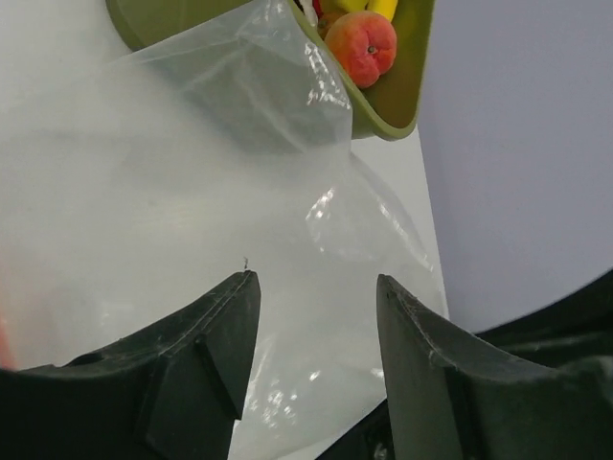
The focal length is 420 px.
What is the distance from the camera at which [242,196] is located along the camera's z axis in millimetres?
442

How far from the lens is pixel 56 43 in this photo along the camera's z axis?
1.061 feet

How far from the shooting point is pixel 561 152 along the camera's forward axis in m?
0.69

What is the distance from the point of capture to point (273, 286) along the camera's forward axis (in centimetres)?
45.7

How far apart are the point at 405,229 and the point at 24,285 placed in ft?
1.85

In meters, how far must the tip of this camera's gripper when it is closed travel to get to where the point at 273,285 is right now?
0.31

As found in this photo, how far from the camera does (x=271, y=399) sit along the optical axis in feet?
1.42

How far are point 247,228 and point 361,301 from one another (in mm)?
223

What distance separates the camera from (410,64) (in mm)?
457

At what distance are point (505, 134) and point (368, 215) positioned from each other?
12.92 inches

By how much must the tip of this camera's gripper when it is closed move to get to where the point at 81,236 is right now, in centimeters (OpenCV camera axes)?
(-17.0, -1.4, 16.7)

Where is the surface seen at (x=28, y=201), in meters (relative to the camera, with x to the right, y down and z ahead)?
(-0.190, -0.019, 0.293)

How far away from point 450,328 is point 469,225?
30.11 inches

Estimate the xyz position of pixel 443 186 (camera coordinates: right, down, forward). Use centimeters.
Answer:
(27.7, -8.7, 82.2)

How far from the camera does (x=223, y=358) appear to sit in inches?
4.30

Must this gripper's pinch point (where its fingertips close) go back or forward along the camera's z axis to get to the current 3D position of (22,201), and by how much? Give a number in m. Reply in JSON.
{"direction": "forward", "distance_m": 0.142}

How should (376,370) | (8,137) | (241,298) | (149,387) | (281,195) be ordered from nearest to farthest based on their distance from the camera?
(149,387) → (241,298) → (8,137) → (281,195) → (376,370)

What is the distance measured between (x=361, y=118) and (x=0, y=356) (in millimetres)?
302

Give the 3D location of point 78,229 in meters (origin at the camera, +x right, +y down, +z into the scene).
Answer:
(-0.168, 0.000, 0.315)

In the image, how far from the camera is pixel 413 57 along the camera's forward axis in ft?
1.52

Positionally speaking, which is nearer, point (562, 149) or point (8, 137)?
point (8, 137)

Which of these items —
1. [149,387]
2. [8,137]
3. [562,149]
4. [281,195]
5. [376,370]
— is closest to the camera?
[149,387]

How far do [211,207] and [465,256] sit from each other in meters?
0.58

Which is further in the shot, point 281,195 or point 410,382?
point 281,195

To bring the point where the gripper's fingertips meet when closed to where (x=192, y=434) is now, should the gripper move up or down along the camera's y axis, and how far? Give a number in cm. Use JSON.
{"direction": "down", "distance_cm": 2.4}

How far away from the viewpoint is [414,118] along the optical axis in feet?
1.30

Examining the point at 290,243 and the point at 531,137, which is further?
the point at 531,137
